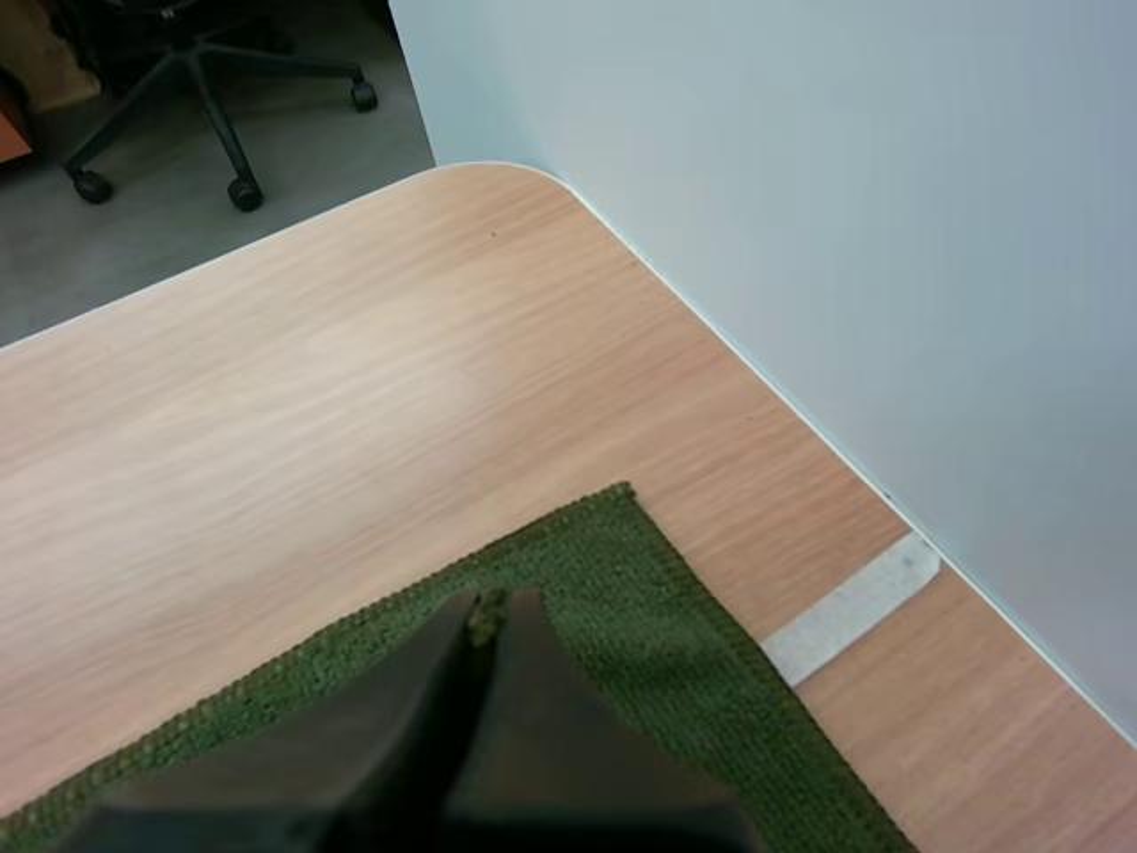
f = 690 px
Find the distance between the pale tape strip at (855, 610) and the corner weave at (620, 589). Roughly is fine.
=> 6 centimeters
